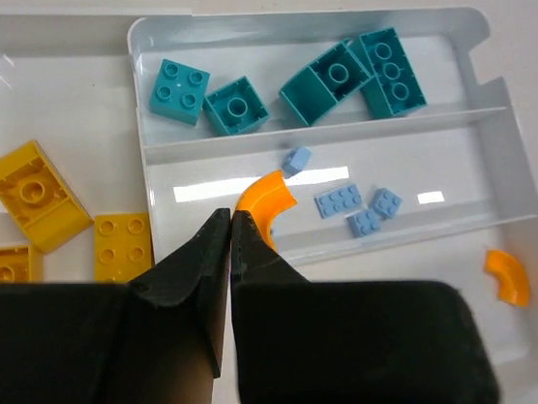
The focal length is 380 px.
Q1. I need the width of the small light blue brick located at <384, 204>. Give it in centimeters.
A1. 1.9 centimeters

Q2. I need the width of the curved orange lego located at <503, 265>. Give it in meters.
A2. 0.020 meters

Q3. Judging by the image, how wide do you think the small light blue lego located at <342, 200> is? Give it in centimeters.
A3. 1.6 centimeters

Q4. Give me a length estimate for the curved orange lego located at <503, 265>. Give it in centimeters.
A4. 4.5 centimeters

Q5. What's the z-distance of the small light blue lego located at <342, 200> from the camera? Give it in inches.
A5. 10.4 inches

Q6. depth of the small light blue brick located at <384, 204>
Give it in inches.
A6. 10.3 inches

